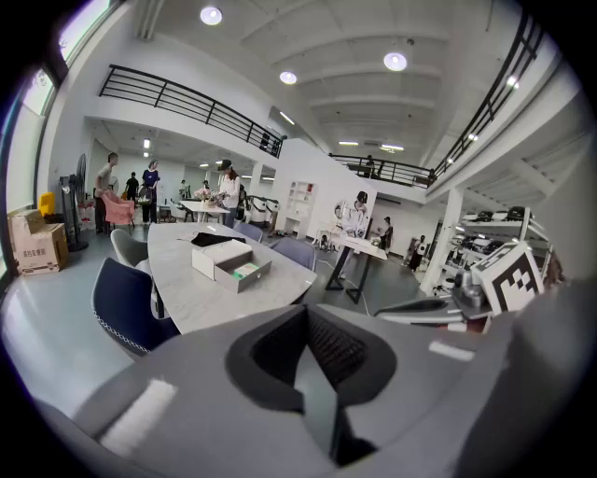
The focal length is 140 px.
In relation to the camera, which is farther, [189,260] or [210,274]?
[189,260]

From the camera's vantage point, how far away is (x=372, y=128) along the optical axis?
4.30m

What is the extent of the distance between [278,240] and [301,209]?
350.4 cm

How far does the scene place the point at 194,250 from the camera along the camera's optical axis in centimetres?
48.0

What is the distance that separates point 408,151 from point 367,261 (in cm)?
601.6

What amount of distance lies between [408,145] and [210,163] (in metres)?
7.81

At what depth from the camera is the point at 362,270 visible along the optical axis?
9.624 feet

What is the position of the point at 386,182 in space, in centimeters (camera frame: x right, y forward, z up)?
(285.8, 414.4, 186.8)

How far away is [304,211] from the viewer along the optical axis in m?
4.36

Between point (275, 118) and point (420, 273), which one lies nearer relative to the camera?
point (420, 273)

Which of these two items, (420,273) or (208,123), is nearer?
(208,123)

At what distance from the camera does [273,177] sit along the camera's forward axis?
204.76 inches

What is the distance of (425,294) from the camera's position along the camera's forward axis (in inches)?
88.70

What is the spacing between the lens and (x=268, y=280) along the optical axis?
1.876ft

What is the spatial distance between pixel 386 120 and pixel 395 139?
100.6 cm

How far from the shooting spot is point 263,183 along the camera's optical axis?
5.23 m

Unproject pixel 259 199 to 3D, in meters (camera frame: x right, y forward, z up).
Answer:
(-1.257, 4.079, 1.170)

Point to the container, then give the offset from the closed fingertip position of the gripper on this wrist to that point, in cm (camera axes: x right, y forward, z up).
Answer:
[231,261], offset (-29.6, 43.4, -4.5)
